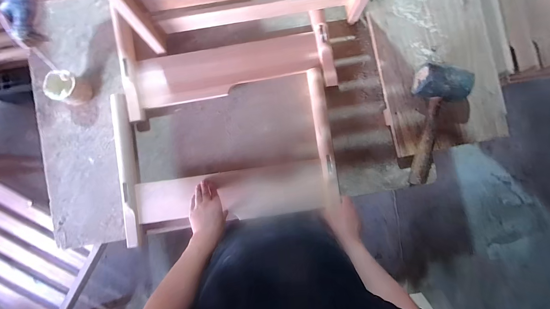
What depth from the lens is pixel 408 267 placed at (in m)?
1.440

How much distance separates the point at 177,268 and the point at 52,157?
60.3cm

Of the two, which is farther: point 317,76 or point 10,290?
point 10,290

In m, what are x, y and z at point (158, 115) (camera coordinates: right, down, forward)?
(-0.367, -0.124, 0.762)

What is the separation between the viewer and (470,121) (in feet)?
2.411

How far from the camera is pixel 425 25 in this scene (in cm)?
74.1

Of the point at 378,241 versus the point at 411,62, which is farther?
the point at 378,241

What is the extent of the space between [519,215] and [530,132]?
0.554 m

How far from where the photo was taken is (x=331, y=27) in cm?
79.6

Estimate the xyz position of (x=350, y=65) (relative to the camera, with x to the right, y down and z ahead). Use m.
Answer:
(0.243, -0.289, 0.780)

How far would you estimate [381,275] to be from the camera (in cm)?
53.0

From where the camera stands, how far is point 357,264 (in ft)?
1.805

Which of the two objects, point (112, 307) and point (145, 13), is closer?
point (145, 13)

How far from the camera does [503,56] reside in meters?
0.990

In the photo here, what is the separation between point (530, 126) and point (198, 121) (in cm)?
201.8

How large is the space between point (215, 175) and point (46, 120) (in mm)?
578

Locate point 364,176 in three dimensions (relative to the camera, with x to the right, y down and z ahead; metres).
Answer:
(0.281, 0.069, 0.762)

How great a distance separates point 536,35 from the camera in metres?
0.885

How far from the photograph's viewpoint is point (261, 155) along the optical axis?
2.600 ft

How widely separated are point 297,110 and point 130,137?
525 millimetres

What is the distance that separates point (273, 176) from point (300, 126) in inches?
7.30

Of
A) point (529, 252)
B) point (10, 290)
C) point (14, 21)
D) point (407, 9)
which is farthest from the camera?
point (529, 252)

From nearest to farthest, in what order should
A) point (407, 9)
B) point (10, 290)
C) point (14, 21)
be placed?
1. point (14, 21)
2. point (407, 9)
3. point (10, 290)
